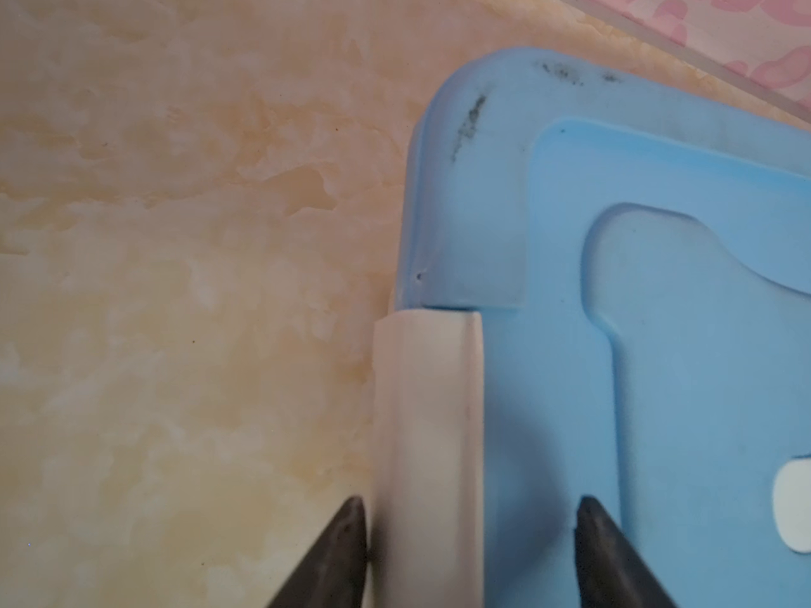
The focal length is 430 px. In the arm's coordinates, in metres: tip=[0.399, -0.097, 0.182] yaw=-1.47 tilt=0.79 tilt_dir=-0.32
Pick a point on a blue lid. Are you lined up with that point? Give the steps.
Blue lid: pixel (748, 298)
Where the gripper would land if lowered straight down: (465, 523)
Gap right in the image ≈ 0.095 m
Gap up in the image ≈ 0.052 m
Image right, in the arm's axes = (cos(yaw), sin(yaw)) = (cos(-1.47), sin(-1.47)) = (0.101, -0.995)
Image up, in the arm's axes = (-sin(yaw), cos(yaw)) = (0.995, 0.101)
Move = gap right * image right + gap up * image up = 0.095 * (0.101, -0.995) + 0.052 * (0.995, 0.101) = (0.061, -0.089) m
Goal = tip + move = (0.399, -0.097) + (0.061, -0.089) = (0.460, -0.186) m
Distance to move = sqrt(0.061^2 + (-0.089)^2) = 0.108 m
Lined up (within 0.02 m)? 0.108 >= 0.02, so no
